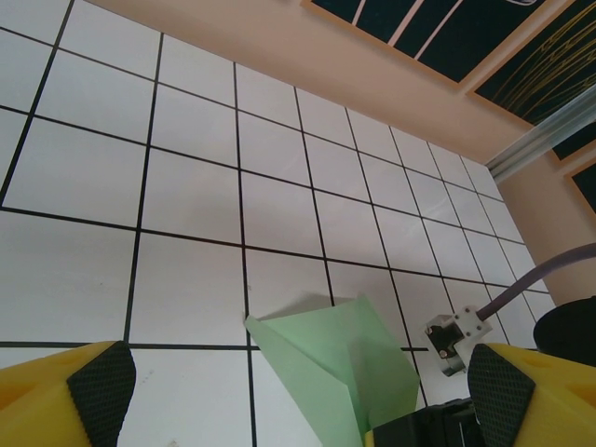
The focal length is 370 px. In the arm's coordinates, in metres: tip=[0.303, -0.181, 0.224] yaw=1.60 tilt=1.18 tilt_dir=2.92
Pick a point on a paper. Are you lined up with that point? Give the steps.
Paper: at (326, 358)
Going straight down, the gripper lands at: (129, 445)
Gap right in the image ≈ 0.158 m
Gap up in the image ≈ 0.082 m
Image right, in the arm's axes = (cos(yaw), sin(yaw)) = (cos(1.60), sin(1.60)) = (-0.029, 1.000)
Image up, in the arm's axes = (-sin(yaw), cos(yaw)) = (-1.000, -0.029)
Move = gap right · image right + gap up · image up = 0.158 · (-0.029, 1.000) + 0.082 · (-1.000, -0.029) = (-0.087, 0.156) m
New position = tip + move = (0.303, -0.181) + (-0.087, 0.156) = (0.216, -0.025) m
Distance to move = √((-0.087)² + 0.156²) = 0.179 m
Lined up (within 0.02 m)? 0.179 ≥ 0.02, so no
